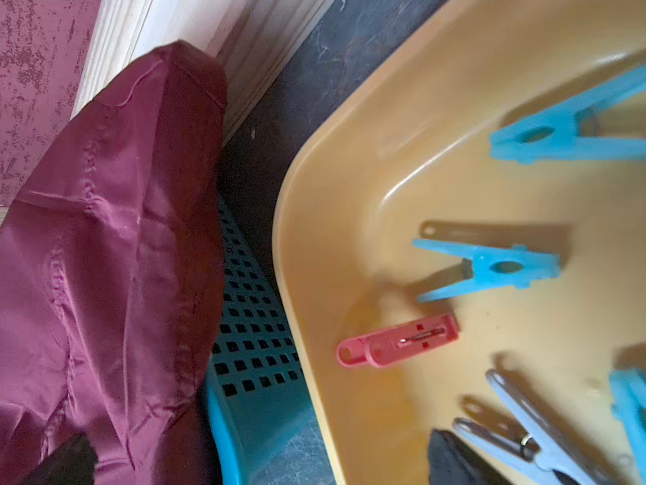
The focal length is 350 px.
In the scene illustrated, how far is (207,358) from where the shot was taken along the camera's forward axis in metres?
0.15

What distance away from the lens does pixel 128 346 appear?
13.1 cm

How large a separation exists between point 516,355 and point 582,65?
107 millimetres

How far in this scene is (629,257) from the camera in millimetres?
145

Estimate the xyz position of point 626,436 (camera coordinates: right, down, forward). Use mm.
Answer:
(105, 65, 145)

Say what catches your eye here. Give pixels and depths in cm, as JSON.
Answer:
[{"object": "yellow tray", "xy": [384, 115], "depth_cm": 15.1}]

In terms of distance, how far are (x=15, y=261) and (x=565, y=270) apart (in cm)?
28.4

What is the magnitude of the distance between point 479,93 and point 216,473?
0.598 ft

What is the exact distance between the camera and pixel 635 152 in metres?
0.14

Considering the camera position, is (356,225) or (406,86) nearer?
(406,86)

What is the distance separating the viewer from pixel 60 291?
0.557ft

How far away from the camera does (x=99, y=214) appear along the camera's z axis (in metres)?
0.17

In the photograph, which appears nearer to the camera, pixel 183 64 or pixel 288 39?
pixel 183 64

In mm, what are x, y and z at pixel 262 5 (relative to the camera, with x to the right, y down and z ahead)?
(-38, -131, 208)

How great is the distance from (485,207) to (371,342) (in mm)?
78

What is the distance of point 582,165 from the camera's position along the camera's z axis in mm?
152

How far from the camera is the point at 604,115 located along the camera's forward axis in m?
0.15
